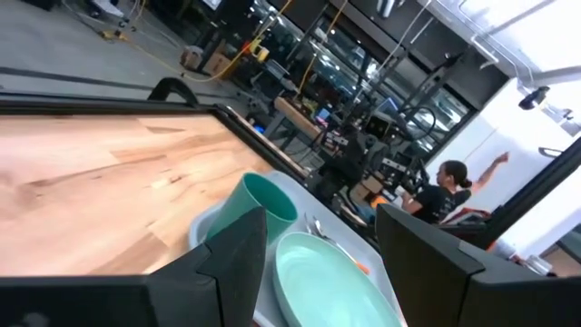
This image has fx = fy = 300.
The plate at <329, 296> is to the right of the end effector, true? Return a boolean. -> True
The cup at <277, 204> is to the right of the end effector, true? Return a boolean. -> False
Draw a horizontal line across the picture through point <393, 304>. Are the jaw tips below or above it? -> Above.
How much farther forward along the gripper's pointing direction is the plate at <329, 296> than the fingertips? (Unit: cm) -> 25.4 cm.
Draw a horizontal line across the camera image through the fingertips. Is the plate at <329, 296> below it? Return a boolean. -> True.
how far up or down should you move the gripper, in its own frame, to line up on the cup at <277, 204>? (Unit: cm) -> 11.4 cm down.
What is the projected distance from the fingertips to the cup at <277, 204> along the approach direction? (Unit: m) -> 0.231 m.
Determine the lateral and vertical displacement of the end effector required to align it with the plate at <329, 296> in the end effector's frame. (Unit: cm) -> 4.5 cm to the right / 28.1 cm down.
